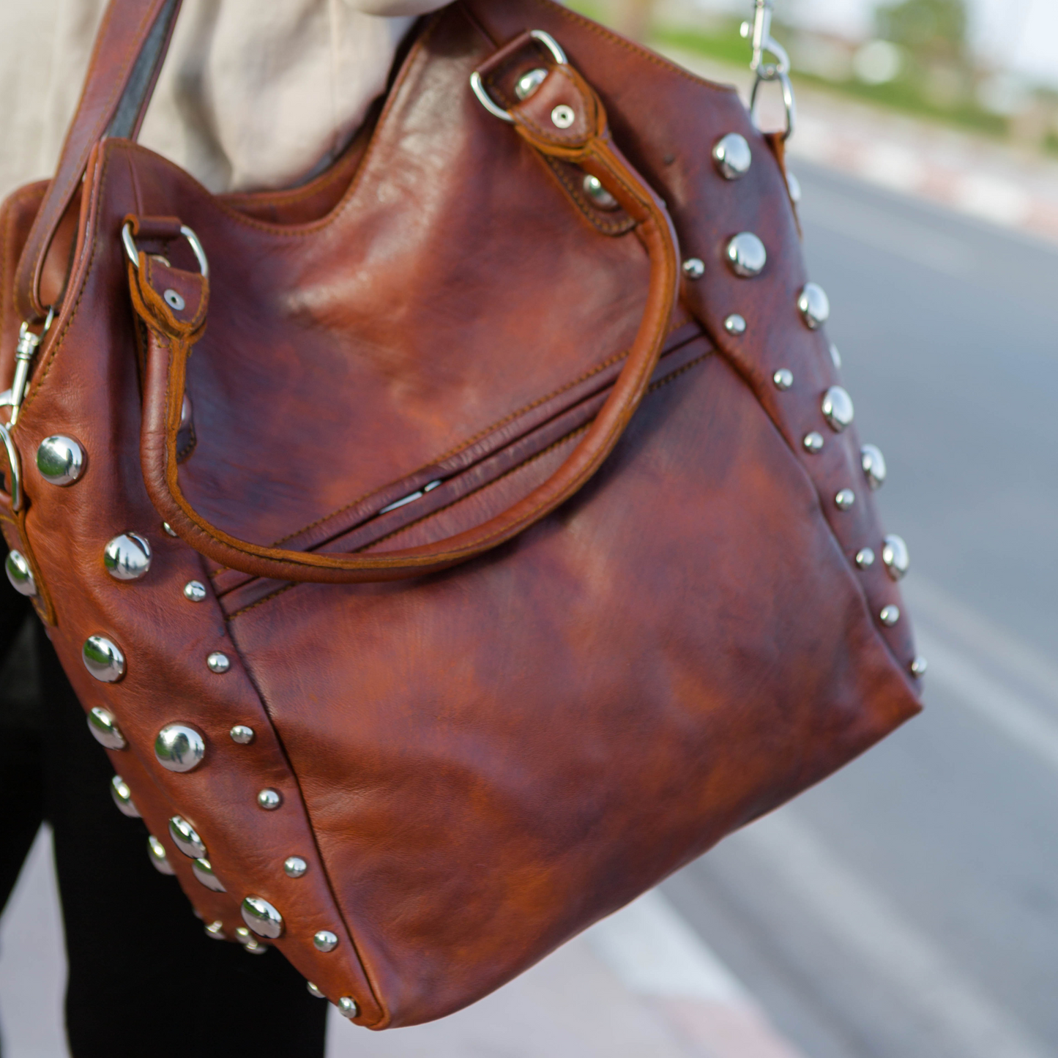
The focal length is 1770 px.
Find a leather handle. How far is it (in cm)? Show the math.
Position in the image: (501, 527)
Endpoints: (162, 514), (670, 222)
Span in pixels = sqrt((670 - 162)^2 + (514 - 222)^2) = 586 px
Actual span ≈ 21.1 cm
Depth = focal length * actual span / span in pixels = 1770 * 21.1 / 586 = 63.7 cm
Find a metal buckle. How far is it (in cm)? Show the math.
Position in the image: (480, 83)
Endpoints: (482, 104), (556, 40)
Span in pixels = sqrt((556 - 482)^2 + (104 - 40)^2) = 98 px
Actual span ≈ 3.6 cm
Depth = focal length * actual span / span in pixels = 1770 * 3.6 / 98 = 65.0 cm
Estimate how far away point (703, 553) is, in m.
0.681
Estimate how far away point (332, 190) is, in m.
0.683
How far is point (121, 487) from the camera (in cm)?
60.9
